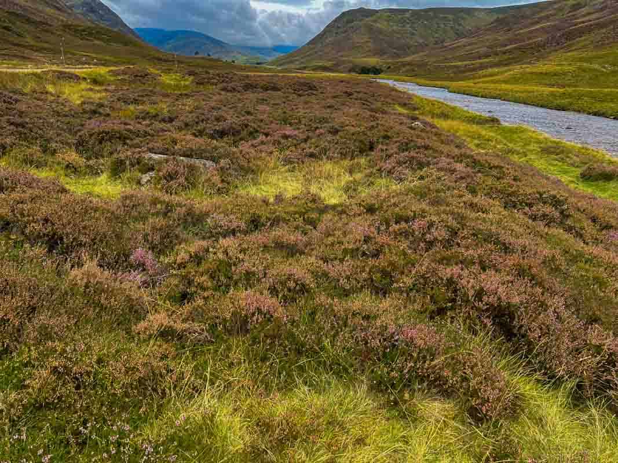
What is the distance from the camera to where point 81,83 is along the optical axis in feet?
75.1

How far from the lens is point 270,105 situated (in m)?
21.3

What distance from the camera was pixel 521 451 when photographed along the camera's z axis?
8.14 ft

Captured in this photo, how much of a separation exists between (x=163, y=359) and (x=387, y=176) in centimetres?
901

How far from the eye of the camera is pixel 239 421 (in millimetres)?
2531

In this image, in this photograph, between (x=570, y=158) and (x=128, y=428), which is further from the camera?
(x=570, y=158)

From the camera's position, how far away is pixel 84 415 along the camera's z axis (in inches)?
88.2

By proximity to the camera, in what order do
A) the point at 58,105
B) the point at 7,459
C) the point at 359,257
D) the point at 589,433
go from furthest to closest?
1. the point at 58,105
2. the point at 359,257
3. the point at 589,433
4. the point at 7,459

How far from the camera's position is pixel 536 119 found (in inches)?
1271

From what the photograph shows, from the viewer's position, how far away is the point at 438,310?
162 inches

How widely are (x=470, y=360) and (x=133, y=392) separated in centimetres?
314

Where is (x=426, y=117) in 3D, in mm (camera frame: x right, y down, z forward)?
(10514, -10177, 27516)

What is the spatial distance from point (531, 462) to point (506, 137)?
84.7 feet

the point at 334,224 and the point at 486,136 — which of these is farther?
the point at 486,136

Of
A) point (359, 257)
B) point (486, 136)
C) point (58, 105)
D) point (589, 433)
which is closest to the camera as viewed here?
point (589, 433)

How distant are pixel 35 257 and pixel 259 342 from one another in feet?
10.4

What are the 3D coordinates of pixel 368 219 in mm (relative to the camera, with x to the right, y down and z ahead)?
(1334, -278, 6879)

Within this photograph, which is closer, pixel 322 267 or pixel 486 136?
pixel 322 267

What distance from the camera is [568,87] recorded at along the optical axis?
58.7m

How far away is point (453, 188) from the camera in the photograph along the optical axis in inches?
358

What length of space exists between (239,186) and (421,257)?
19.5 feet

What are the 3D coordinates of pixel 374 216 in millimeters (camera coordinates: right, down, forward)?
(1490, -336, 7004)

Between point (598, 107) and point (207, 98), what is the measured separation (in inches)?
1824
